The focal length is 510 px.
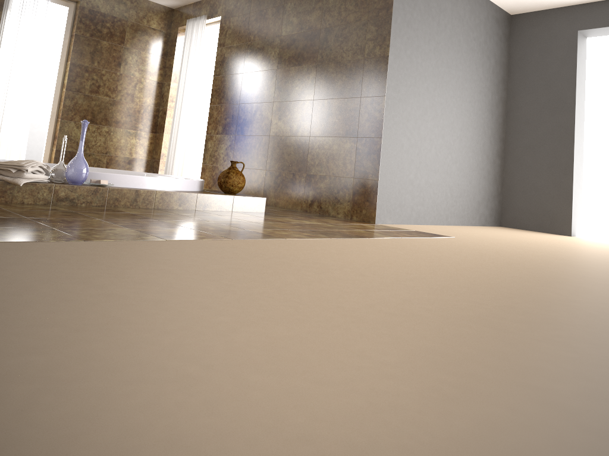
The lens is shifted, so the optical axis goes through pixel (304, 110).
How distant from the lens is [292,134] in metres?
5.10

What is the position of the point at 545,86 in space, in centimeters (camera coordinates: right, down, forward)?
(269, -26, 573)

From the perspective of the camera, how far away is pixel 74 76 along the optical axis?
6283 mm

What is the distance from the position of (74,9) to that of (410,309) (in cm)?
625

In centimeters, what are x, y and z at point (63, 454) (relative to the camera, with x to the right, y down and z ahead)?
(-25, 35, 53)

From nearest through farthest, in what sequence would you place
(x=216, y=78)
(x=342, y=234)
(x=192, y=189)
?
1. (x=342, y=234)
2. (x=192, y=189)
3. (x=216, y=78)

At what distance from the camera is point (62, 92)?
627 centimetres

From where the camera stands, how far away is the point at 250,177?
215 inches

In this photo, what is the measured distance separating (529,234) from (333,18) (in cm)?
283

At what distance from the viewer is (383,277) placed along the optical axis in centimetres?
175

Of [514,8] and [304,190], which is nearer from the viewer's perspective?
[304,190]

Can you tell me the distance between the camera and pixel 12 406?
614mm

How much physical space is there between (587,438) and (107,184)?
307 cm

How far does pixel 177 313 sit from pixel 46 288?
0.33m

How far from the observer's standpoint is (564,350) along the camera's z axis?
1.10 metres

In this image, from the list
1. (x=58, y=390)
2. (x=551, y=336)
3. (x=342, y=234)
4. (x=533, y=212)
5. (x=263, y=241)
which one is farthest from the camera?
(x=533, y=212)

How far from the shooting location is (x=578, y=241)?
4592mm

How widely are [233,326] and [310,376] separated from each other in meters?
0.27

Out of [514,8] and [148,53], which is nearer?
[514,8]

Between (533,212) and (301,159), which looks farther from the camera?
(533,212)

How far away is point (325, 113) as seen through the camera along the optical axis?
4832mm

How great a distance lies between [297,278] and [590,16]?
5229 mm

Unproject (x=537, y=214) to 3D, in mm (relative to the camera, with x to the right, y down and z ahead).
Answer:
(2526, 1128, 5561)
